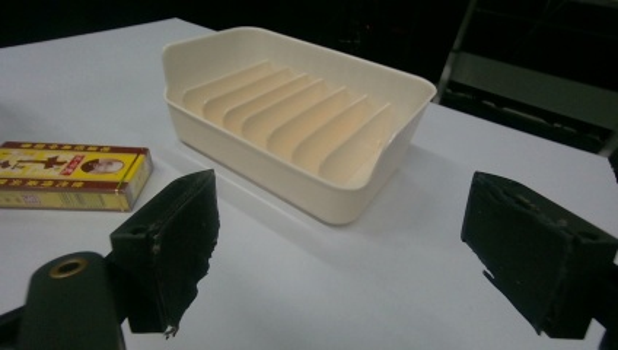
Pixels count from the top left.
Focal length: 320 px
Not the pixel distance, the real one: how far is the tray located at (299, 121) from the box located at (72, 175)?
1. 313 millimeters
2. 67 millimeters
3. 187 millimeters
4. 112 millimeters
3.
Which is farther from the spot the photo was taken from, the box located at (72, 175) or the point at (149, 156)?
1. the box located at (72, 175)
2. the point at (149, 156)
2.
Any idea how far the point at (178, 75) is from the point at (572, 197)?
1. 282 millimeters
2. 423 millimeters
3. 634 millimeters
2.
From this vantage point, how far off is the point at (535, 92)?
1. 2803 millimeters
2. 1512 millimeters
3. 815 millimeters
2.
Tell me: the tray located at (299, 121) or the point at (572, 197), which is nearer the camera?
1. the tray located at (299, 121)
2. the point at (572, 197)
1.
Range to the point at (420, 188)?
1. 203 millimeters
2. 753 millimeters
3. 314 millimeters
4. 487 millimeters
3.
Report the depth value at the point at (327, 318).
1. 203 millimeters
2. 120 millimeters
1.
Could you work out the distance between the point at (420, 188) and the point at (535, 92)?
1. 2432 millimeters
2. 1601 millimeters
2.
